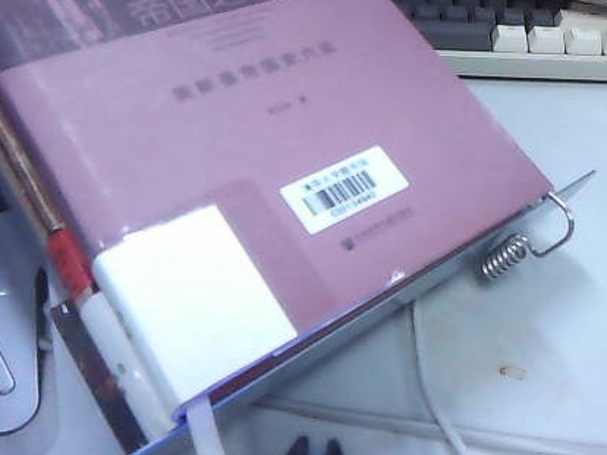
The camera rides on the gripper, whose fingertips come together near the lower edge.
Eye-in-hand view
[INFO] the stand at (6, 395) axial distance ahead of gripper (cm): 11
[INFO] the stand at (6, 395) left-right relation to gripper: left
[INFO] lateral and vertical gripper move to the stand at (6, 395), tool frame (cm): 13 to the left / 10 down
